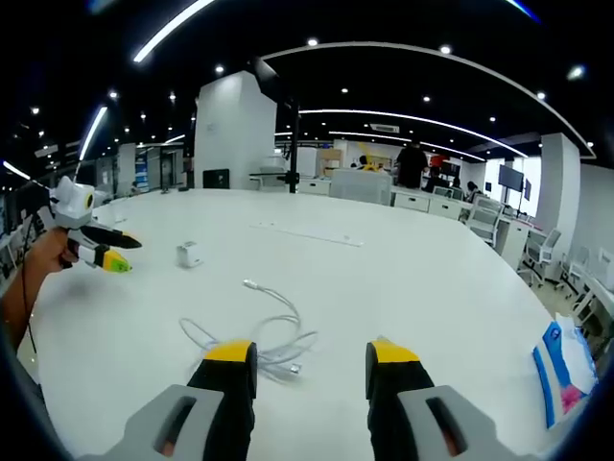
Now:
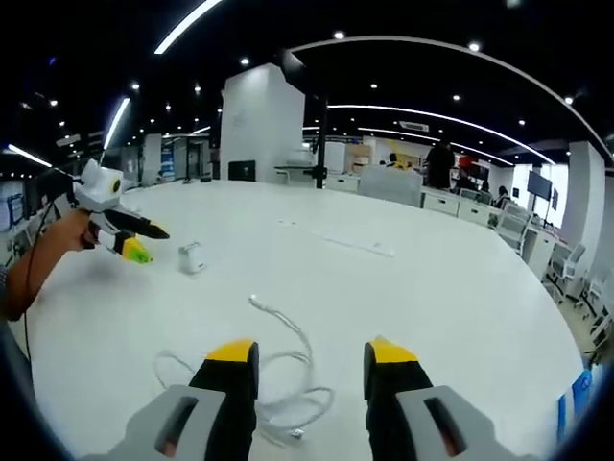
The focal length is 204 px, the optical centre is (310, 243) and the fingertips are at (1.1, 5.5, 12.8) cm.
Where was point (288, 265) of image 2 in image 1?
[272, 257]
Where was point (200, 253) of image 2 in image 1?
[194, 250]
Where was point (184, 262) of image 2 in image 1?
[182, 259]
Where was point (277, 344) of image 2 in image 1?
[270, 311]
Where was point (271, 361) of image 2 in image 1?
[266, 323]
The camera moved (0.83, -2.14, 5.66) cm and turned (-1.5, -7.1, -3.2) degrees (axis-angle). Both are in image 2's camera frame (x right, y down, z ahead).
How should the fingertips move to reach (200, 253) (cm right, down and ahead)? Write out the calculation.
In image 1: (194, 250)
Lens distortion: too large to triangulate
Estimated depth ≈ 26.1 cm
Right of the camera ≈ -15.8 cm
Down from the camera ≈ 1.4 cm
From the fingertips = (right, down, depth) - fingertips = (-15.8, 1.4, 26.1) - (1.1, 5.5, 12.8) = (-16.9, -4.1, 13.3) cm
Between the fingers? no
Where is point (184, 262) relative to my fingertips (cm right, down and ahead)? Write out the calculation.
In image 1: (182, 259)
Lens distortion: too large to triangulate
Estimated depth ≈ 25.4 cm
Right of the camera ≈ -18.3 cm
Down from the camera ≈ 2.8 cm
From the fingertips = (right, down, depth) - fingertips = (-18.3, 2.8, 25.4) - (1.1, 5.5, 12.8) = (-19.4, -2.7, 12.6) cm
Between the fingers? no
